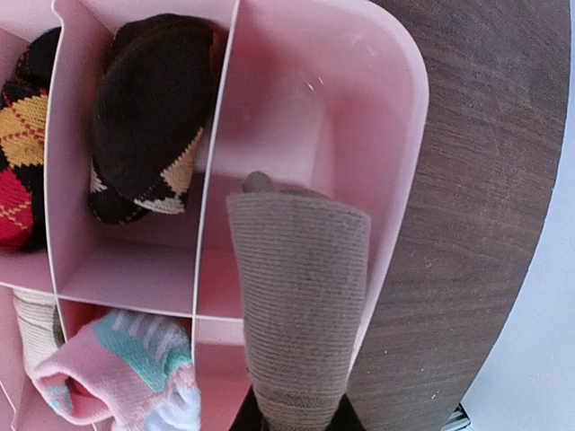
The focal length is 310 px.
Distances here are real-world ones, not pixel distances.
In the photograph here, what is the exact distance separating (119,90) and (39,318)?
12.3cm

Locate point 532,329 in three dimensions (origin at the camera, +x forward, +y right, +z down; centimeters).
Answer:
(27.2, 29.3, 14.2)

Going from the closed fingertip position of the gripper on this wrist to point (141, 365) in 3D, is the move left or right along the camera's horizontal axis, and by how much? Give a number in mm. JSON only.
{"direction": "left", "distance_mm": 58}

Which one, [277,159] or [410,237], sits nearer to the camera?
[277,159]

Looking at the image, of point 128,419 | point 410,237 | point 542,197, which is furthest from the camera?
point 542,197

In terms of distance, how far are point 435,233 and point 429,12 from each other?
16.1 centimetres

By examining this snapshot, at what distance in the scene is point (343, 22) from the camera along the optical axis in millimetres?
86

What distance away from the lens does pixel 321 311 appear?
0.062 meters

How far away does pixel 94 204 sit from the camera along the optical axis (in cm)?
11.7

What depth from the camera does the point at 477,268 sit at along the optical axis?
23.5 centimetres

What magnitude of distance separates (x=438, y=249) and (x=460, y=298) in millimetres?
68

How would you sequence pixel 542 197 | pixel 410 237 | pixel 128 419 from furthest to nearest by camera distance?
1. pixel 542 197
2. pixel 410 237
3. pixel 128 419

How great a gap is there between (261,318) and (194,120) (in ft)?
0.245

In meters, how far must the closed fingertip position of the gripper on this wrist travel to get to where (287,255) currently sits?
0.055

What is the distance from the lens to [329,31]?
0.314 feet

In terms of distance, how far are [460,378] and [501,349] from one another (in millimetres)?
85

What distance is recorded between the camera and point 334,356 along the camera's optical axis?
6.3cm

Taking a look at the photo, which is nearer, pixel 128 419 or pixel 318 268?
pixel 318 268

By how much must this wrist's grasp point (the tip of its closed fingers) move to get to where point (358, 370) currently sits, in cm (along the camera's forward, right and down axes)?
(14.4, 5.6, 8.1)

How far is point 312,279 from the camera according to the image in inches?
2.44

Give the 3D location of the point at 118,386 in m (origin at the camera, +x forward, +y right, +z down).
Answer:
(0.084, -0.062, 0.061)

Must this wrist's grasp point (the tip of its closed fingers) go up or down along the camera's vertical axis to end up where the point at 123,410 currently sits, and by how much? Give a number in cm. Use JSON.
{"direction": "down", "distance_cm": 1.7}

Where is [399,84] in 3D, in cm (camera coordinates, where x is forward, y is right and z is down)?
(9.2, 3.6, -4.3)

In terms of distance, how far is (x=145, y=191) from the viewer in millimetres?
112

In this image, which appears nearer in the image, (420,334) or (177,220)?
(177,220)

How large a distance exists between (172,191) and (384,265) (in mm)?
87

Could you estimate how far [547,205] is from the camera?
9.53 inches
